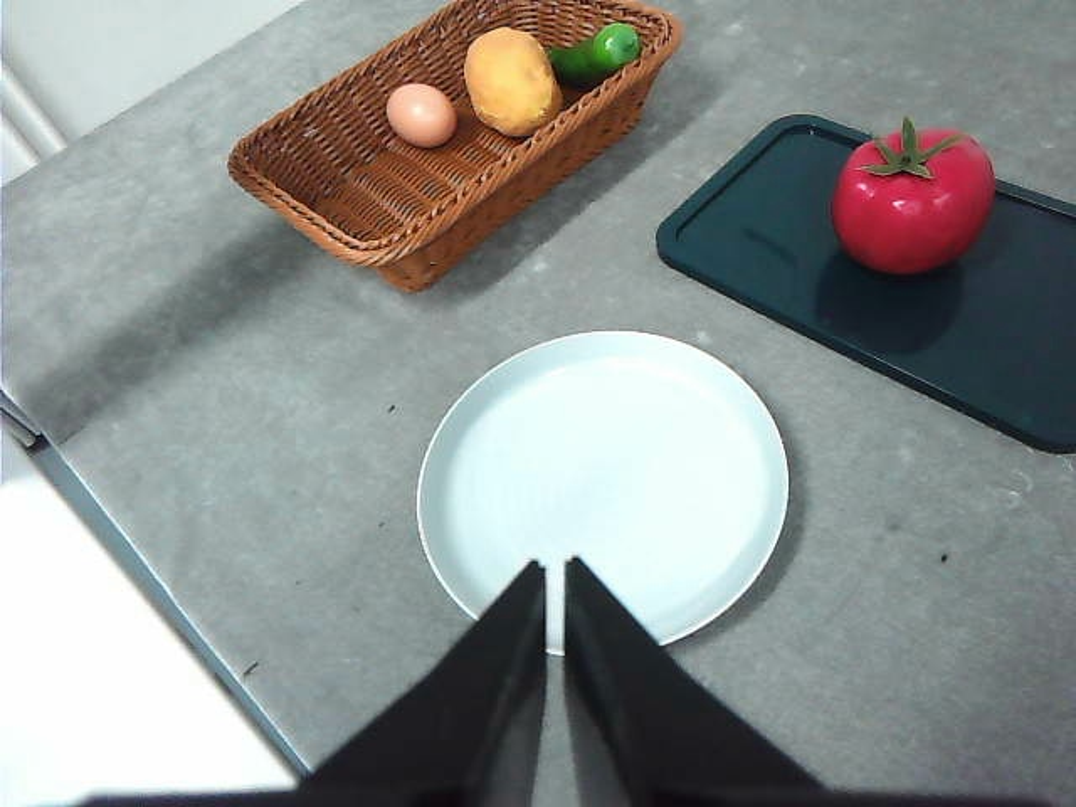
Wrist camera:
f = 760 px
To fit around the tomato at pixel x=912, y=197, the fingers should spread 7.7 cm.
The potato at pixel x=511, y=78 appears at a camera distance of 52.3 cm.
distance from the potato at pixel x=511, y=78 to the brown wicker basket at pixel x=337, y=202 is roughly 16.0 cm
